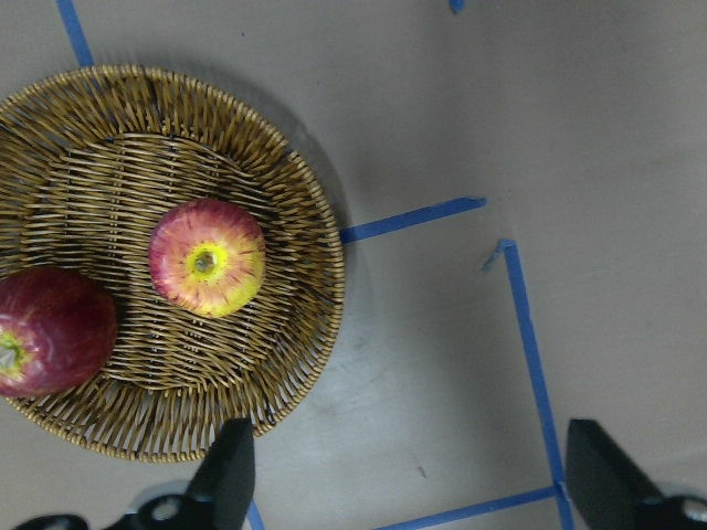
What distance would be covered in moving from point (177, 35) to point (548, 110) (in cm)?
24.2

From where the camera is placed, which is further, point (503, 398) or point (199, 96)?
point (503, 398)

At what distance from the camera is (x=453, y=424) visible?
403mm

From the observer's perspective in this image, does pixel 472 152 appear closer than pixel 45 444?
Yes

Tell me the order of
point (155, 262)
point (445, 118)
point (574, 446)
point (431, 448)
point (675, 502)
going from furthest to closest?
point (431, 448), point (445, 118), point (155, 262), point (574, 446), point (675, 502)

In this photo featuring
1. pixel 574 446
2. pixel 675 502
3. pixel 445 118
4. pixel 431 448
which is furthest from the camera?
pixel 431 448

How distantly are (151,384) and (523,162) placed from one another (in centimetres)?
30.8

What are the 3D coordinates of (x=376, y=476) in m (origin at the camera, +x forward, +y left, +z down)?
(0.412, -0.011, 0.170)

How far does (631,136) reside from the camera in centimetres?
34.7

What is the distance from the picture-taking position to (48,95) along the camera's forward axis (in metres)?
0.29

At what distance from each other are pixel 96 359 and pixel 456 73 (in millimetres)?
292

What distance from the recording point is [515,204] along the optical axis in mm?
357

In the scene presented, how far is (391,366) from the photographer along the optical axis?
0.39m

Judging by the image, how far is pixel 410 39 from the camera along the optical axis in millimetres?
325

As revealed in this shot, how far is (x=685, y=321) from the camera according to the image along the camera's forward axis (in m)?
0.39

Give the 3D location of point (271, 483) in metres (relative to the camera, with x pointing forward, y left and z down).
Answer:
(0.410, 0.073, 0.174)

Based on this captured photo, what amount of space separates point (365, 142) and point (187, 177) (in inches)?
4.71

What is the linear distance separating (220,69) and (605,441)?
0.985ft

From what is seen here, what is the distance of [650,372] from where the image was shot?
0.40m

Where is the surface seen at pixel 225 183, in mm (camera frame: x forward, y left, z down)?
(343, 91, -54)

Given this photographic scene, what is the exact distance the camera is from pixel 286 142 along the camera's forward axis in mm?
306

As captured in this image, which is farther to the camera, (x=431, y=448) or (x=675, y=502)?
(x=431, y=448)

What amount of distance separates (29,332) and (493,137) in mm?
307
